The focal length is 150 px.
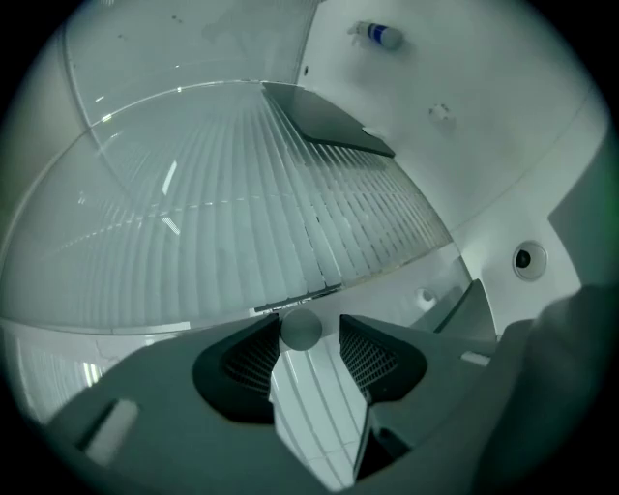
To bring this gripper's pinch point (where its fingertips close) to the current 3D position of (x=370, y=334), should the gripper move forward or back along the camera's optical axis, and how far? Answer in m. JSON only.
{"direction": "back", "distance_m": 0.049}

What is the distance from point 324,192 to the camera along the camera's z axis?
0.657 ft

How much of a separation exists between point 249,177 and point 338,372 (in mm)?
250

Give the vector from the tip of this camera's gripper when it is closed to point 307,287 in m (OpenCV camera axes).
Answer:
(-0.011, -0.014, 0.024)

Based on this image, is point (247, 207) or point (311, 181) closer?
point (247, 207)

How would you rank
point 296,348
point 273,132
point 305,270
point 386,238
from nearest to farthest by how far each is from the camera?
point 296,348 < point 305,270 < point 386,238 < point 273,132

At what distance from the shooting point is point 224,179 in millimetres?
180

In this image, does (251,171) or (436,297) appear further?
(251,171)

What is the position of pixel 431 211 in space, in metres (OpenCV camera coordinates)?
(0.251, -0.071, 0.246)

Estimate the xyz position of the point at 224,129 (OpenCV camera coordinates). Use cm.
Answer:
(-19.3, -26.6, 25.3)

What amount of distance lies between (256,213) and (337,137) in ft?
0.680

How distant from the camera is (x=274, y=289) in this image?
0.126 meters

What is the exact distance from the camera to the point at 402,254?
6.95 inches

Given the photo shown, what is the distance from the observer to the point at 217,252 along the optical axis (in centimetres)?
13.1

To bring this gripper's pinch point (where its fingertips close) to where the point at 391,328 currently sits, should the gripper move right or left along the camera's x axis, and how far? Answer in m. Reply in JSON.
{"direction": "right", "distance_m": 0.032}

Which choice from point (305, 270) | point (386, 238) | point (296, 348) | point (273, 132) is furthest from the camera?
point (273, 132)

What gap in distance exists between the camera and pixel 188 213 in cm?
14.5

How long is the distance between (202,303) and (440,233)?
36.2 cm

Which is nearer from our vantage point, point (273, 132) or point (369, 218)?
point (369, 218)

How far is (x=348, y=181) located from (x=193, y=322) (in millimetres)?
269

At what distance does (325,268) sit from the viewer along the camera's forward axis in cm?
14.7

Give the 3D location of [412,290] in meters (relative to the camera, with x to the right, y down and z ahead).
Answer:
(0.116, 0.051, 0.142)

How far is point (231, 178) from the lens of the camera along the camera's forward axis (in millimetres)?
183

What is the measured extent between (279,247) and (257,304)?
0.059m

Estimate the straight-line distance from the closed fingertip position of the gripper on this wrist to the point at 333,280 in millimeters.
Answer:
40

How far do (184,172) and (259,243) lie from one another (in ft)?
0.609

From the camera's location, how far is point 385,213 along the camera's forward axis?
20.8 cm
